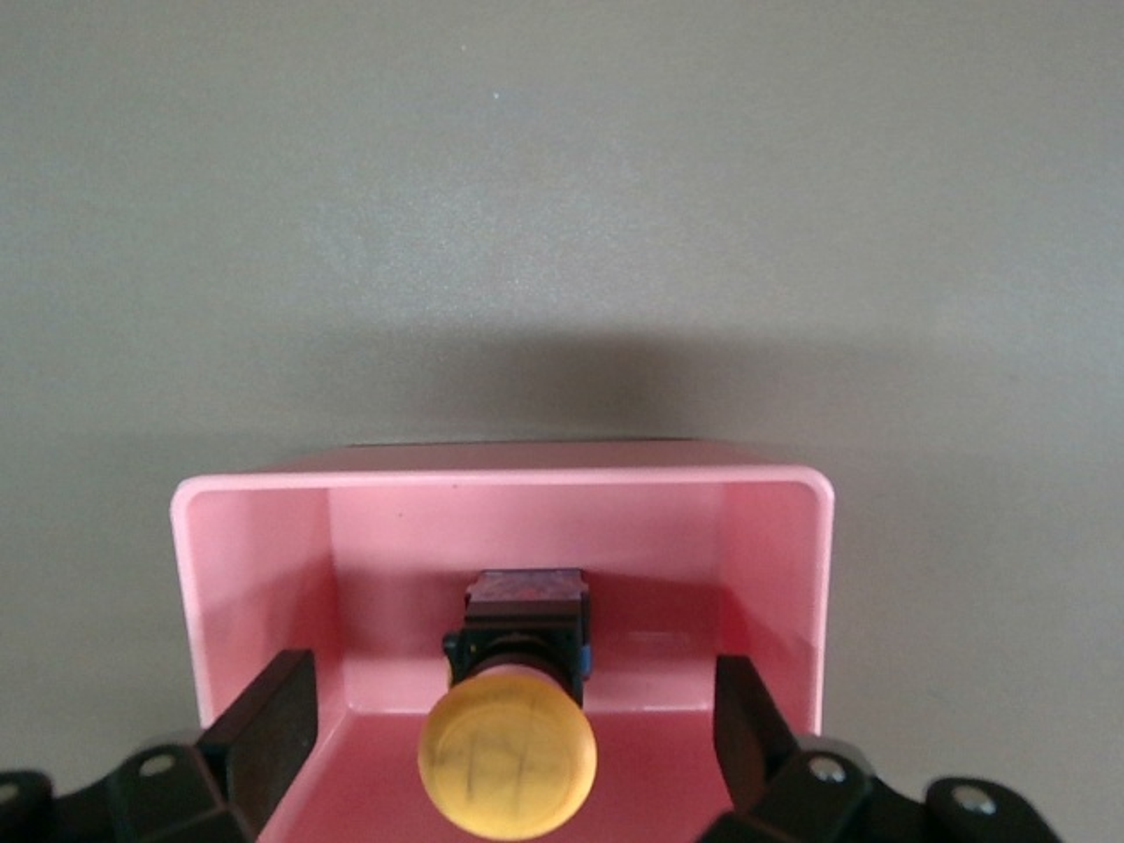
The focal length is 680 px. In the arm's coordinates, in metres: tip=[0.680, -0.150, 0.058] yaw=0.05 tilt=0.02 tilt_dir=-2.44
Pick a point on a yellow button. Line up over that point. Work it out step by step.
Yellow button: pixel (510, 747)
Spot straight below the gripper: (521, 671)
Offset right in the image ≈ 0.000 m
Offset up in the image ≈ -0.004 m
Image right, in the arm's axes = (cos(yaw), sin(yaw)) = (cos(0.05), sin(0.05)) = (0.999, 0.050)
Image up, in the arm's axes = (-sin(yaw), cos(yaw)) = (-0.050, 0.999)
Move = offset right * image right + offset up * image up = 0.000 * (0.999, 0.050) + (-0.004) * (-0.050, 0.999) = (0.000, -0.004) m
New position = tip + move = (0.680, -0.150) + (0.000, -0.004) = (0.680, -0.154) m
Length of the move = sqrt(0.000^2 + (-0.004)^2) = 0.004 m
Lined up before the move (within 0.02 m)? 0.004 < 0.02, so yes
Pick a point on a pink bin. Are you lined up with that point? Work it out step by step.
Pink bin: pixel (345, 552)
Spot straight below the gripper: (521, 671)
Offset right in the image ≈ -0.060 m
Offset up in the image ≈ 0.012 m
Image right, in the arm's axes = (cos(yaw), sin(yaw)) = (cos(0.05), sin(0.05)) = (0.999, 0.050)
Image up, in the arm's axes = (-sin(yaw), cos(yaw)) = (-0.050, 0.999)
Move = offset right * image right + offset up * image up = -0.060 * (0.999, 0.050) + 0.012 * (-0.050, 0.999) = (-0.061, 0.009) m
New position = tip + move = (0.680, -0.150) + (-0.061, 0.009) = (0.619, -0.141) m
Length of the move = sqrt((-0.061)^2 + 0.009^2) = 0.062 m
Lined up (within 0.02 m)? 0.062 >= 0.02, so no
